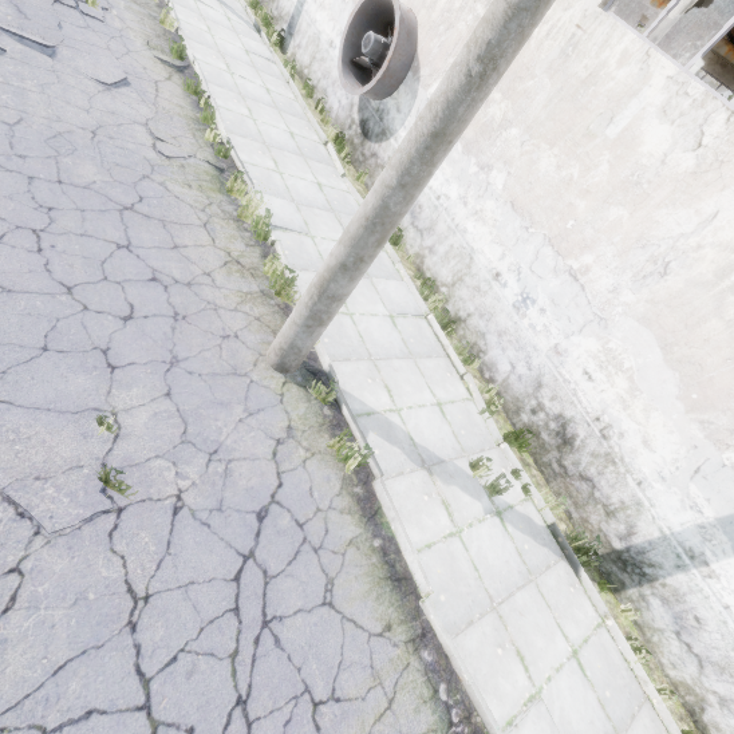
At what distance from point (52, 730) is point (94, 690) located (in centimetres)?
29

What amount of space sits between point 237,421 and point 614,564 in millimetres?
6447

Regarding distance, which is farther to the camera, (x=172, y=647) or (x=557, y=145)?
(x=557, y=145)

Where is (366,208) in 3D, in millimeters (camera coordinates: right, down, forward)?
(-3, -1602, 4324)

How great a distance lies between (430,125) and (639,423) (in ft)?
18.3

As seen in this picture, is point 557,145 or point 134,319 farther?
point 557,145

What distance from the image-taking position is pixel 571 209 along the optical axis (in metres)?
7.30

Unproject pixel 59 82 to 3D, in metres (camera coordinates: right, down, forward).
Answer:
(-5.11, -4.74, 7.20)

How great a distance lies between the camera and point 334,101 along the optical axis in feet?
40.0

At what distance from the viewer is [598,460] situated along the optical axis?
23.4 ft

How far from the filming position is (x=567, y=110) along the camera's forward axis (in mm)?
7282

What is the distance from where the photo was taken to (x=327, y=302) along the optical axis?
16.7 ft

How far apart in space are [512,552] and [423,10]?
11.3m

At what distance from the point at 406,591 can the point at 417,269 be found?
7.03 m

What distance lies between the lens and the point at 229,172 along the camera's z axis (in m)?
8.32

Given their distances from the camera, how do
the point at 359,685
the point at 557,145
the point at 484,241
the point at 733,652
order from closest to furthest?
the point at 359,685 < the point at 733,652 < the point at 557,145 < the point at 484,241

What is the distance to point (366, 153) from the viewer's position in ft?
36.9

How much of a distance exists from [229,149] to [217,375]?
207 inches

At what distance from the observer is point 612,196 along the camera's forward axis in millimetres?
6795

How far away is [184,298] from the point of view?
5905 millimetres

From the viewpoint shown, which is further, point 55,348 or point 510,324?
point 510,324

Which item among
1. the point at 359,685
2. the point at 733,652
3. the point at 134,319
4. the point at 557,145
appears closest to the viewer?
the point at 359,685

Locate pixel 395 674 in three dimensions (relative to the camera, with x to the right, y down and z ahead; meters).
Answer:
(0.30, 3.19, 4.45)
